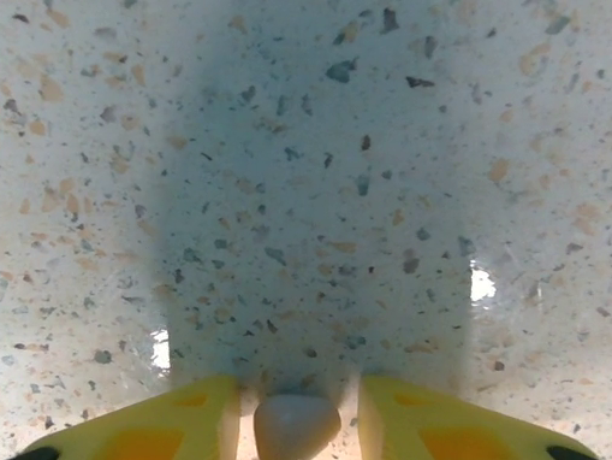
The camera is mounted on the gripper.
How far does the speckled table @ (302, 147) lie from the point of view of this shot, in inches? roughly 3.0 inches
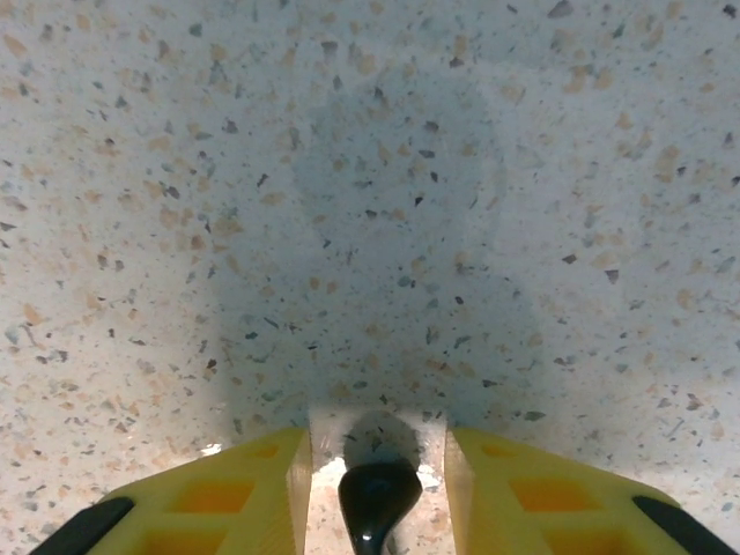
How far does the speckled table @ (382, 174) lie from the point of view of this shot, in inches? roughly 3.1 inches
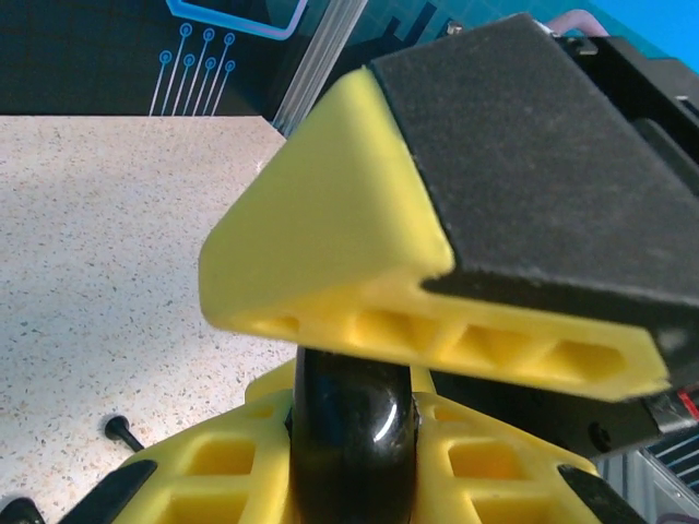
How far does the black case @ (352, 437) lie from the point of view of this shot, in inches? roughly 2.4 inches
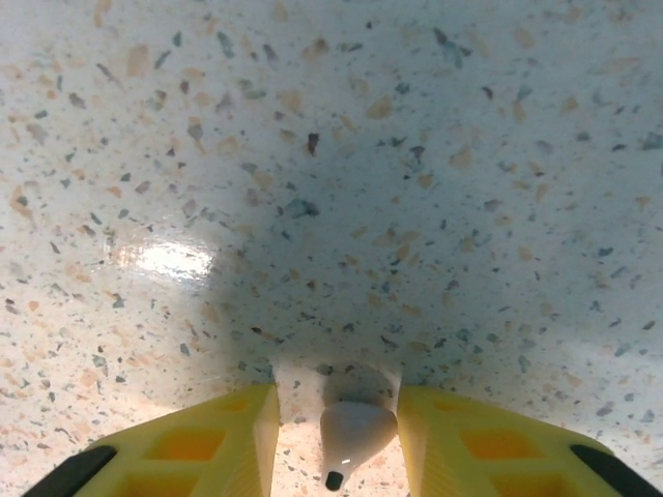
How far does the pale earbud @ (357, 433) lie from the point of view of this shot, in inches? roughly 3.4 inches
